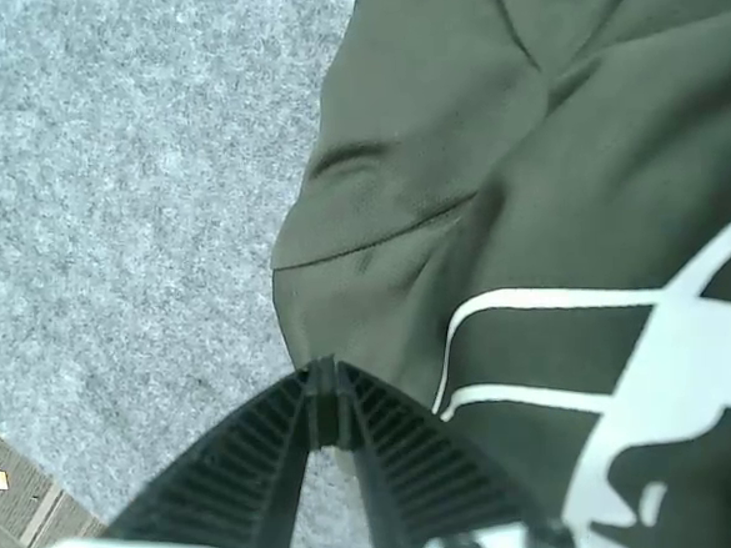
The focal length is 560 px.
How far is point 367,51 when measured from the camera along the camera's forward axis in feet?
0.54

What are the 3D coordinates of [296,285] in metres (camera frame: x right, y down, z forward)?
(-0.022, 0.004, 0.179)

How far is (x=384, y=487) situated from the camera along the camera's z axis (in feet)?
0.30

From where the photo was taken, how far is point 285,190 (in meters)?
0.19

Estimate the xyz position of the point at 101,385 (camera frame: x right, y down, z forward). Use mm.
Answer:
(-101, 43, 216)

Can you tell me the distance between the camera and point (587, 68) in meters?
0.11

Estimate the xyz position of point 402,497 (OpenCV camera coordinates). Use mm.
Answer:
(6, 35, 88)

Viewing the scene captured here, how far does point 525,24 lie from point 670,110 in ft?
0.22

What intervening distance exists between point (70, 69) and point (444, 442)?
0.19m

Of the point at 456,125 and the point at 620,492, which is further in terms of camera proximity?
the point at 456,125

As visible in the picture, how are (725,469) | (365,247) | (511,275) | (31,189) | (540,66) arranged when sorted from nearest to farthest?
(725,469) → (511,275) → (540,66) → (365,247) → (31,189)

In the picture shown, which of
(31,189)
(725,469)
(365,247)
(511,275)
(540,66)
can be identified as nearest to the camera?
(725,469)

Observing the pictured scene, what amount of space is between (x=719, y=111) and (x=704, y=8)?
25 millimetres

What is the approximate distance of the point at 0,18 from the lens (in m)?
0.20

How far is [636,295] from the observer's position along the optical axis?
9.8 cm

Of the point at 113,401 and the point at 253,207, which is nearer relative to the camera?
the point at 253,207

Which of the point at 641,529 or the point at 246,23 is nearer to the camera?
the point at 641,529

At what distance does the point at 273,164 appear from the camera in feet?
0.62

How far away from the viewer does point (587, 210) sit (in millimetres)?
103

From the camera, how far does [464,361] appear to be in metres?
0.11

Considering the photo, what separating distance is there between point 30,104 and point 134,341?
9.4cm

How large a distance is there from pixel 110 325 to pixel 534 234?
0.17m

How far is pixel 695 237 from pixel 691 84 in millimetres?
28
